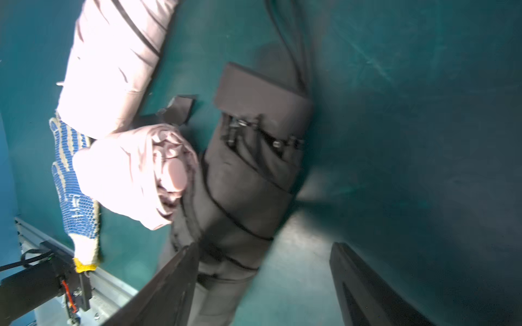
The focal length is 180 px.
Q: Say how far the tool tip is from the blue-dotted work glove. (in centimetres) Roughly is fine.
A: Close to 32cm.
